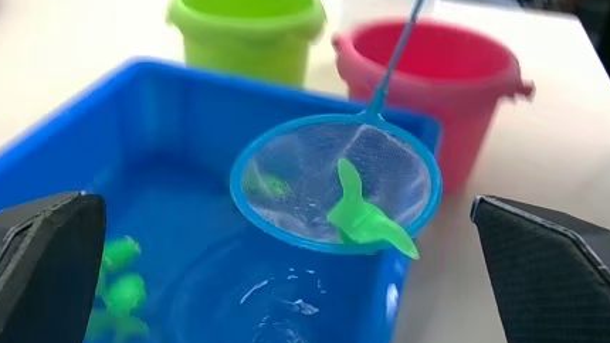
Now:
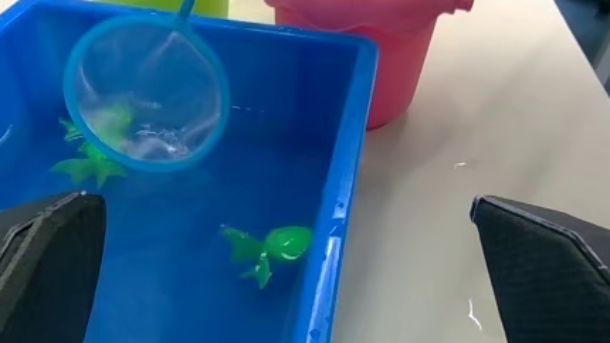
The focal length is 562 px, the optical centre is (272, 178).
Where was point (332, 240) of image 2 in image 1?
[390, 288]
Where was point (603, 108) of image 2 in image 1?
out of view
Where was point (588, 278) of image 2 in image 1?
on the gripper
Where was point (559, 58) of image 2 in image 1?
out of view
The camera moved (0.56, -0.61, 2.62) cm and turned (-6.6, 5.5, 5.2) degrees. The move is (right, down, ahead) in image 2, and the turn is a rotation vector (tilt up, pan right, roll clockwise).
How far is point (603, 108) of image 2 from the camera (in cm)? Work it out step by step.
In image 1: out of view, so can't triangulate
Depth: about 36.5 cm
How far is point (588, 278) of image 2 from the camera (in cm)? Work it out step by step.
In image 1: it moves with the camera, so can't triangulate
Depth: about 6.6 cm
